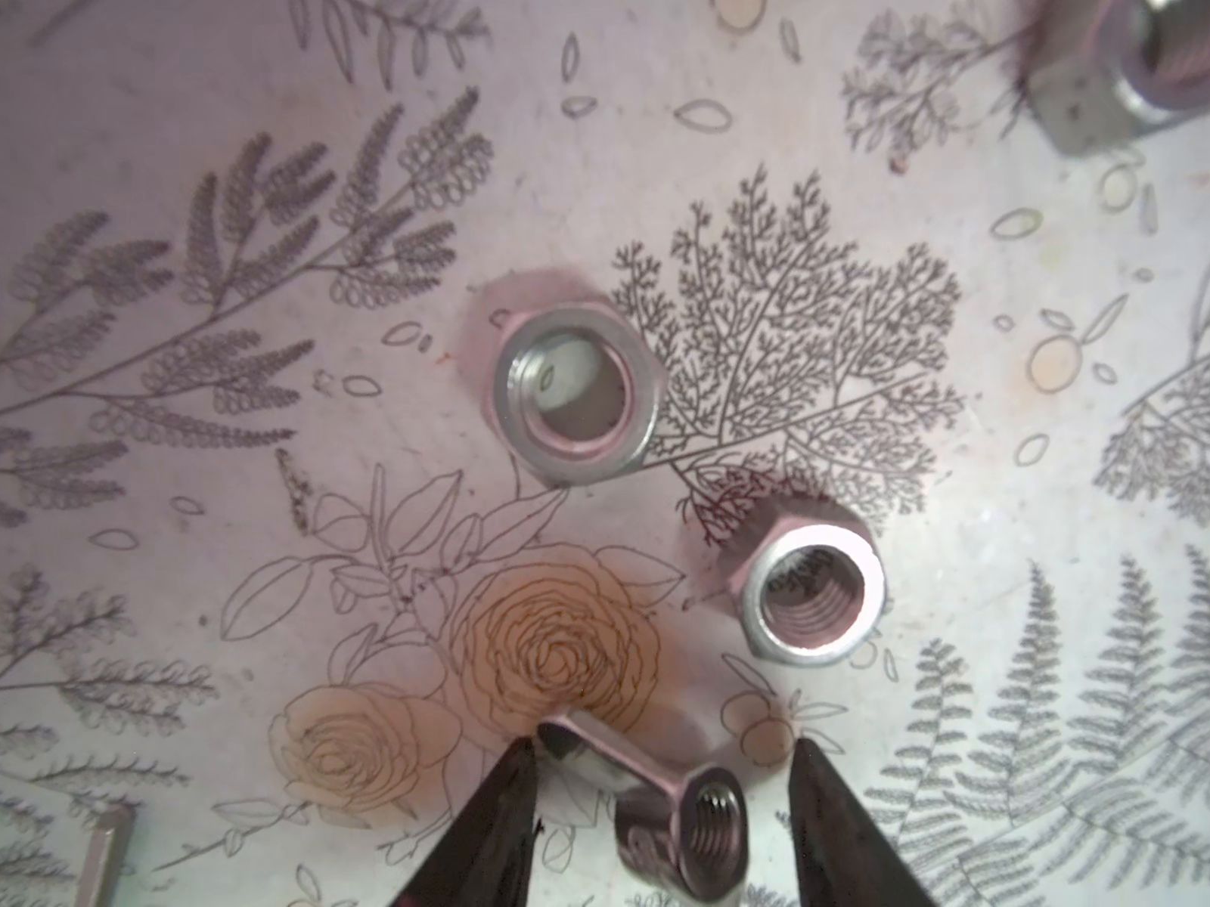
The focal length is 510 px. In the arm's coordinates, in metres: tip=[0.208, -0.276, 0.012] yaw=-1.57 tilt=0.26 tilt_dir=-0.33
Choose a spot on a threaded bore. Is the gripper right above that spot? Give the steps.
Threaded bore: pixel (712, 835)
Where the gripper would land: (672, 757)
Offset right in the image ≈ 0.006 m
Offset up in the image ≈ -0.006 m
Image right, in the arm's axes = (cos(yaw), sin(yaw)) = (cos(-1.57), sin(-1.57)) = (0.001, -1.000)
Image up, in the arm's axes = (-sin(yaw), cos(yaw)) = (1.000, 0.001)
Move = offset right × image right + offset up × image up = 0.006 × (0.001, -1.000) + (-0.006) × (1.000, 0.001) = (-0.006, -0.006) m
New position = tip + move = (0.208, -0.276) + (-0.006, -0.006) = (0.202, -0.282) m
Distance to move = √((-0.006)² + (-0.006)²) = 0.008 m
Lined up (within 0.02 m)? 0.008 < 0.02, so yes
